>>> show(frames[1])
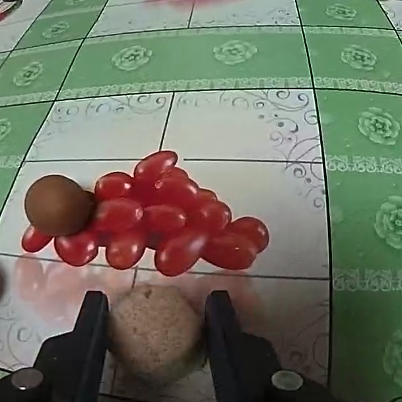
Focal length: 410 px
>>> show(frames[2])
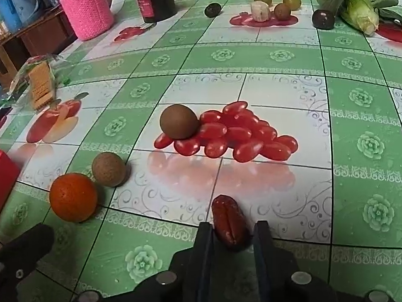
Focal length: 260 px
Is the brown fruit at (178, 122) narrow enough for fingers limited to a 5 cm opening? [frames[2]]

yes

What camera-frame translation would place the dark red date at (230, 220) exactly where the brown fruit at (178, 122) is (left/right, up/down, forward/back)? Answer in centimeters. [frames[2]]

left by 3.3 cm; up by 5.5 cm; forward by 3.6 cm

